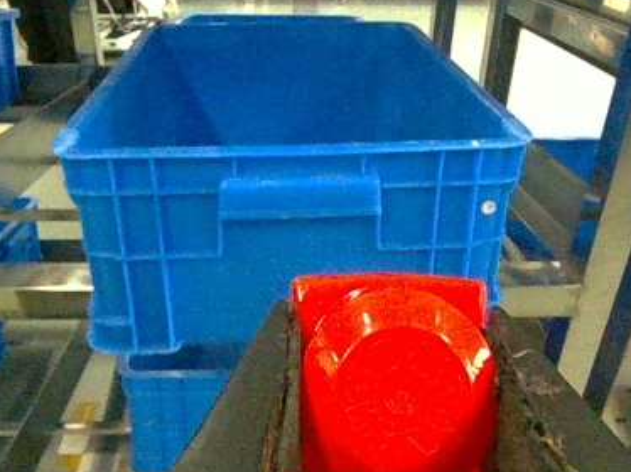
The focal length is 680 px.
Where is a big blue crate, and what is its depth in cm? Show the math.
Pixel: (237, 166)
Edge pixels: (80, 207), (520, 125)
Apparent span = sqrt((520 - 80)^2 + (207 - 125)^2) = 448 px
True span: about 31.4 cm
Depth = focal length * true span / apparent span = 680 * 31.4 / 448 = 47.7 cm
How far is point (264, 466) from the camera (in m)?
0.070
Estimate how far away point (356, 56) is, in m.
0.825
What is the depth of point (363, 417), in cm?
8.2
